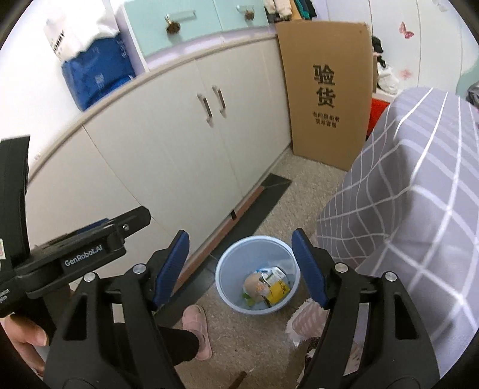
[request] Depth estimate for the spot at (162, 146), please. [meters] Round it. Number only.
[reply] 0.51
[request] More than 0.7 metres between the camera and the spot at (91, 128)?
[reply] nope
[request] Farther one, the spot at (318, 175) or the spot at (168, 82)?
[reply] spot at (318, 175)
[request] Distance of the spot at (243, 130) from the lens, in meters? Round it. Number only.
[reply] 0.77
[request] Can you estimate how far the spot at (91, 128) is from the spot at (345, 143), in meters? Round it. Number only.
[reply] 1.09
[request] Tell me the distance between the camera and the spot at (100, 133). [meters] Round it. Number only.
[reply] 0.34
